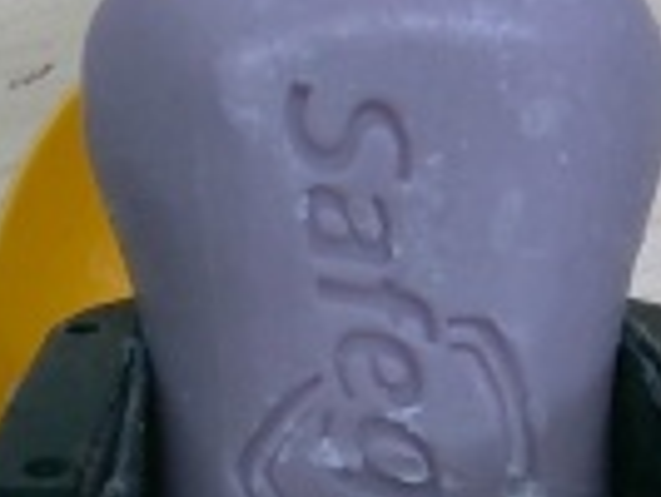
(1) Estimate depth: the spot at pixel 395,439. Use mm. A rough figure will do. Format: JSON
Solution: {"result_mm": 80}
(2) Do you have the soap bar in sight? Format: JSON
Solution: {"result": true}
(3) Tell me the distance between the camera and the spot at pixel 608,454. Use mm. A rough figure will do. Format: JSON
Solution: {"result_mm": 88}
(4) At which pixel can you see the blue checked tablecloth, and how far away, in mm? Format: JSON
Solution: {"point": null, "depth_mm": null}
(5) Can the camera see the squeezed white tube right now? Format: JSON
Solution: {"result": false}
